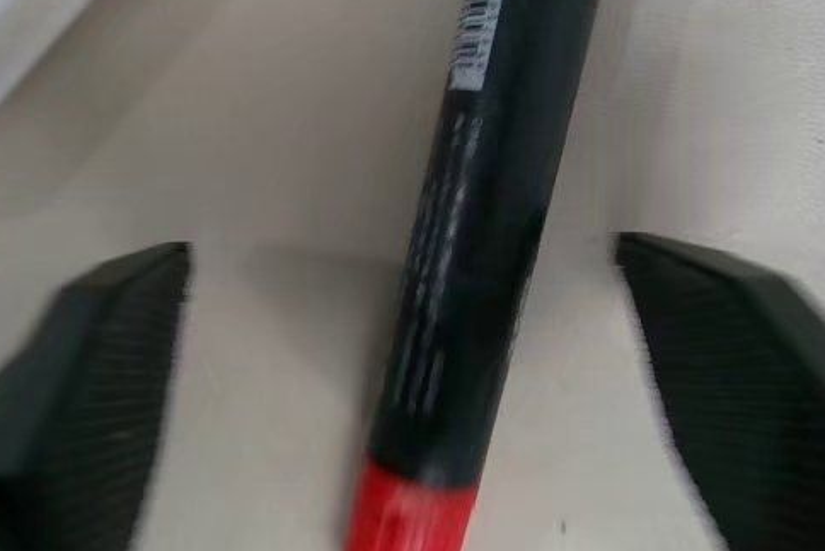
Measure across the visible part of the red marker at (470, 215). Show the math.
True size ≈ 1.7 cm
Opposite edges: (419, 203), (541, 233)
Size in pixels = √((541 − 419)² + (233 − 203)²) = 126 px
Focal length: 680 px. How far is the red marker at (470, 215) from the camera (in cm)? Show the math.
Depth = focal length × true size ÷ size in pixels = 680 × 1.7 ÷ 126 = 9.2 cm
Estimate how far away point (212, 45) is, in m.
0.105
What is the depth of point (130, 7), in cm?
10.5
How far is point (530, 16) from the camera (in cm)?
8.7
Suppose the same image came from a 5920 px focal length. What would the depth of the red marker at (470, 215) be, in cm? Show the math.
Depth = focal length × true size ÷ size in pixels = 5920 × 1.7 ÷ 126 = 79.9 cm
